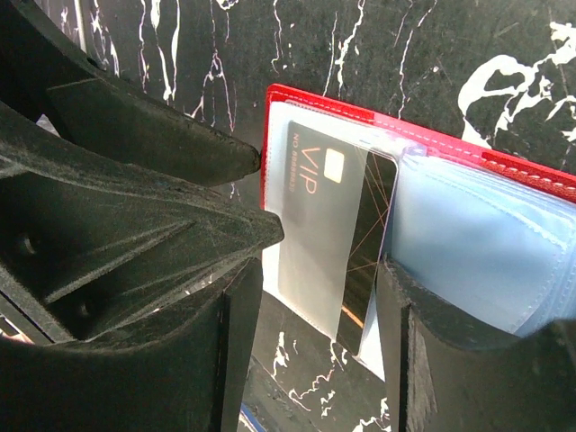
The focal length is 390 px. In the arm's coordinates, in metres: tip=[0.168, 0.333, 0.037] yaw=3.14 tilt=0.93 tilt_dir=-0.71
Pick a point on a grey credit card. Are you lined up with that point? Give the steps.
Grey credit card: pixel (335, 191)
Where the gripper would land, going straight down: (338, 257)
Offset right in the image ≈ -0.001 m
Offset up in the image ≈ 0.027 m
Image right, in the arm's axes = (cos(yaw), sin(yaw)) = (cos(3.14), sin(3.14)) = (-1.000, 0.002)
Image up, in the arm's axes = (-sin(yaw), cos(yaw)) = (-0.002, -1.000)
Move = offset right * image right + offset up * image up = -0.001 * (-1.000, 0.002) + 0.027 * (-0.002, -1.000) = (0.001, -0.027) m
Goal = tip + move = (0.168, 0.333) + (0.001, -0.027) = (0.169, 0.306) m
Distance to move = sqrt(0.001^2 + (-0.027)^2) = 0.027 m
Lined up (within 0.02 m)? 0.027 >= 0.02, so no
